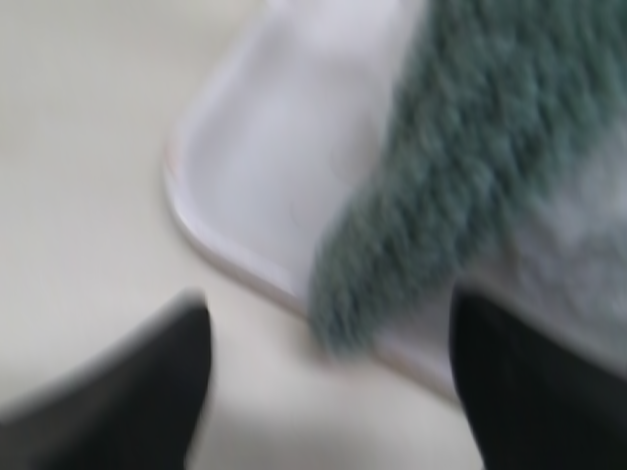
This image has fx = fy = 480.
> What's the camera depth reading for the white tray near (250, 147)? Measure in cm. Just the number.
17.2
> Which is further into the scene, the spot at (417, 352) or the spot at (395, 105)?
spot at (417, 352)
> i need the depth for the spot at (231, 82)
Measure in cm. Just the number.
17.7
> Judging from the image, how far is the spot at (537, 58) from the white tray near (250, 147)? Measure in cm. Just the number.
11.3
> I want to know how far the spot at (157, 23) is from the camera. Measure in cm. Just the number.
18.0
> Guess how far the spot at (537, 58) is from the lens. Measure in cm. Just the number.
7.3
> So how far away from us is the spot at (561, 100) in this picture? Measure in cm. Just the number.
7.5
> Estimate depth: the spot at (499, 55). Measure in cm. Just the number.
7.5
